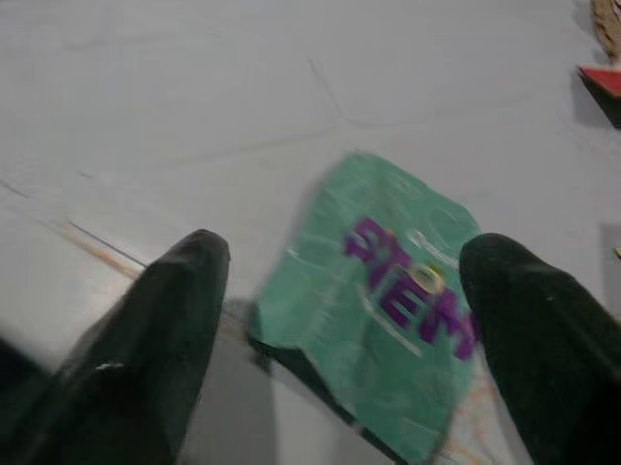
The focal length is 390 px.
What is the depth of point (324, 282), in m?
0.117
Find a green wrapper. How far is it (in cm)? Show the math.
Location: (388, 292)
Edges: (282, 252), (475, 357)
Size in pixels = √((475 − 282)² + (357 − 252)²) = 220 px
Physical size ≈ 6.6 cm
Depth = focal length × physical size ÷ size in pixels = 390 × 6.6 ÷ 220 = 11.7 cm
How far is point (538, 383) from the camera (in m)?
0.067
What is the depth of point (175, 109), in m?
0.174
